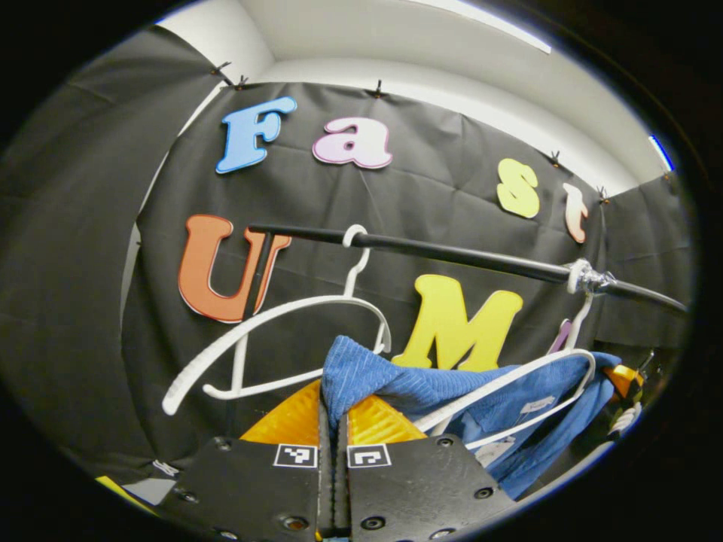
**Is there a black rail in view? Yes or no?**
Yes

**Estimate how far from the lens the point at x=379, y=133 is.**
60.5 centimeters or so.

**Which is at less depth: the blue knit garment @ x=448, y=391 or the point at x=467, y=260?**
Pretty sure it's the blue knit garment @ x=448, y=391.

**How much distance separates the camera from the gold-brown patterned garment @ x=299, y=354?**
I don't see the gold-brown patterned garment anywhere in the frame.

